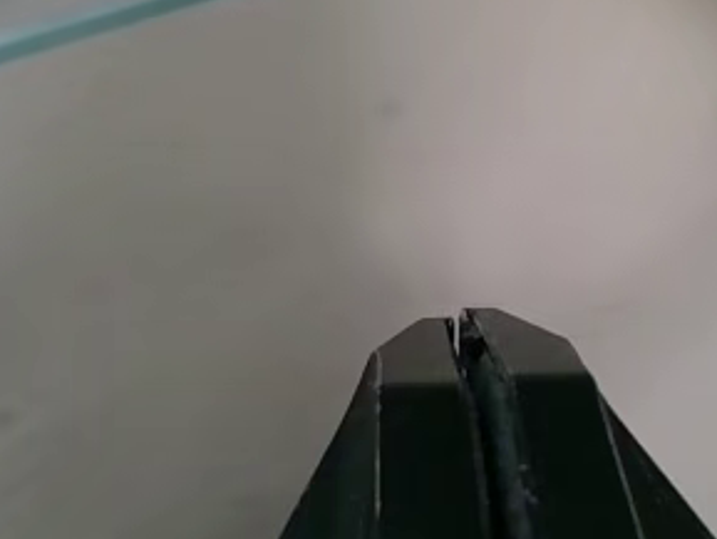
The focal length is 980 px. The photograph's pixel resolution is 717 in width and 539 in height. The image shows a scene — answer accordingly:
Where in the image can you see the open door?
(130, 6)

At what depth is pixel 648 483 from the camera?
2.65 inches

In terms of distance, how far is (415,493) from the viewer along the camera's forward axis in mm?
65

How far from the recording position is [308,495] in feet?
0.23

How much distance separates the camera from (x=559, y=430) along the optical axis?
0.07 meters

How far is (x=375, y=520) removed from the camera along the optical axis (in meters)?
0.06

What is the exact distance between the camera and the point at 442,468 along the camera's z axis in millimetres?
67

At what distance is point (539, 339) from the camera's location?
8.3 centimetres

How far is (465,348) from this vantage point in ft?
0.28
